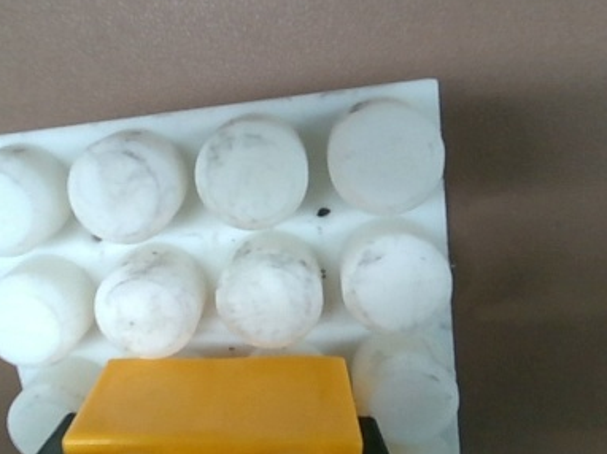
distance camera to the yellow block at pixel x=210, y=450 (centimeters)	12.4
distance from camera to the surface at x=585, y=269 (centimeters)	17.4
depth to the surface at x=475, y=80 (centimeters)	16.0
distance camera to the surface at x=526, y=213 (centimeters)	17.0
